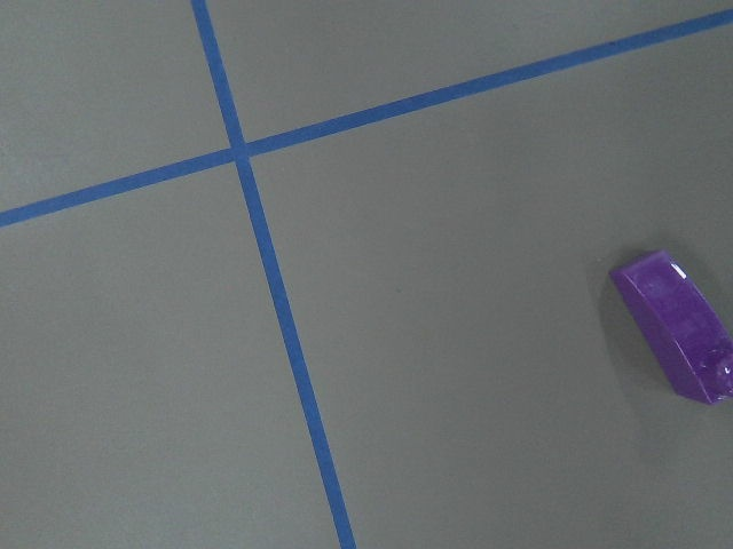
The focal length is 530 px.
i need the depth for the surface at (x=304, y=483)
35.9 cm.
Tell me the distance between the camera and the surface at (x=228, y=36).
36.8 cm.
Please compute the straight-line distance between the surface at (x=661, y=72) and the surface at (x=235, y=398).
36.8 cm.
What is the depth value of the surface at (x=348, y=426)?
36.0 cm.
